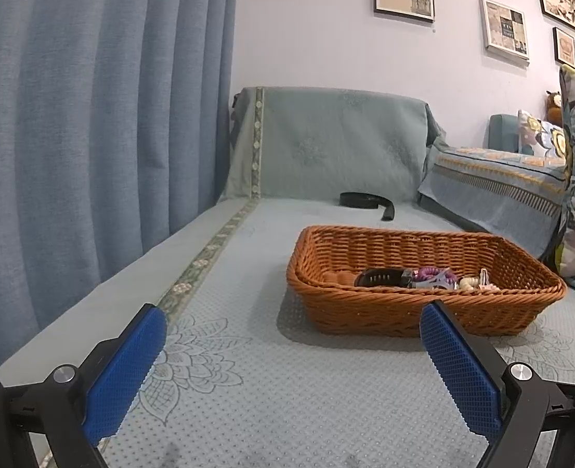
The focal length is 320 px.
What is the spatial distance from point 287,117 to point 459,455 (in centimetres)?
120.8

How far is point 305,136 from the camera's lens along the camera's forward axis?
46.68 inches

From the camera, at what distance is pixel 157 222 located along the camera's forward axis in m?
0.738

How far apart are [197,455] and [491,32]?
1873mm

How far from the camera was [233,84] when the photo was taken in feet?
4.294

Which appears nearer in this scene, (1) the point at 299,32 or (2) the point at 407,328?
(2) the point at 407,328

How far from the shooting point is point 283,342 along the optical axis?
0.928 feet

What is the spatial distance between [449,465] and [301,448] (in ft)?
0.312

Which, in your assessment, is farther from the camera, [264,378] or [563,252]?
[563,252]

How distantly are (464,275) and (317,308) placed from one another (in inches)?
9.73

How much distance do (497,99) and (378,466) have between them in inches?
67.23

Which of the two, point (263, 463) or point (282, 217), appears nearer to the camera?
point (263, 463)

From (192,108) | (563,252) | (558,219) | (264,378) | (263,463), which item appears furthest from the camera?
(192,108)

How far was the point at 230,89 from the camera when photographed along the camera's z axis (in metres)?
1.315

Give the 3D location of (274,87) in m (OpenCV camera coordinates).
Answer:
(-0.054, -0.593, 1.208)

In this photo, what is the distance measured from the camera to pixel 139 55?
534 millimetres

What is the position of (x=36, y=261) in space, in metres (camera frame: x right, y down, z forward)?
(-0.360, 0.044, 0.354)

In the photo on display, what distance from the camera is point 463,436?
0.160 metres

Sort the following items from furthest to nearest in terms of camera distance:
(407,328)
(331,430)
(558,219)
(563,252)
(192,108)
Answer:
(192,108) > (558,219) > (563,252) > (407,328) > (331,430)

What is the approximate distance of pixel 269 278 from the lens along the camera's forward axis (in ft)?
1.392

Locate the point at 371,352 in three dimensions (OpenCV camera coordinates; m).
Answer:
(0.075, 0.106, 0.266)

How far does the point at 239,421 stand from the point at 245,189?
41.37 inches

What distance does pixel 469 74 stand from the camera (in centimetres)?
123.8
